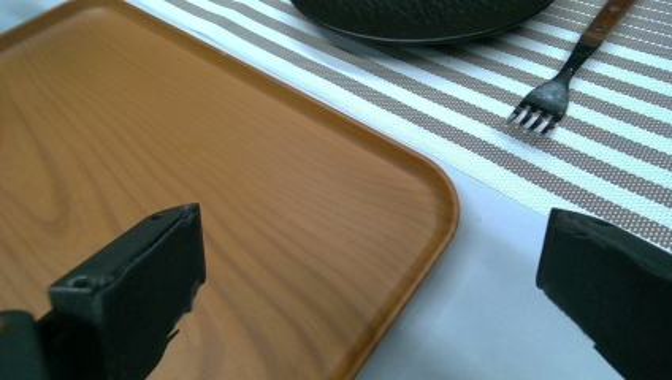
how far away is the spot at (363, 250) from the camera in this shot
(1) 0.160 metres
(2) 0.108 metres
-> 1
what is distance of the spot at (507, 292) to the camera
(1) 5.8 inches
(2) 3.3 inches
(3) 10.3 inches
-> 1
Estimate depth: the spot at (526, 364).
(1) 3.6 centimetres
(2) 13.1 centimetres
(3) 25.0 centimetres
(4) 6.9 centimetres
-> 2
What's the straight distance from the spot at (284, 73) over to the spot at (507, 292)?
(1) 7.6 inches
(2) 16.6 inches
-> 1
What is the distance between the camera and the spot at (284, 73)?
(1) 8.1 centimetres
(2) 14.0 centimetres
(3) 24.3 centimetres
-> 3
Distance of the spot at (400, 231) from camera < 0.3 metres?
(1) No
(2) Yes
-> 2
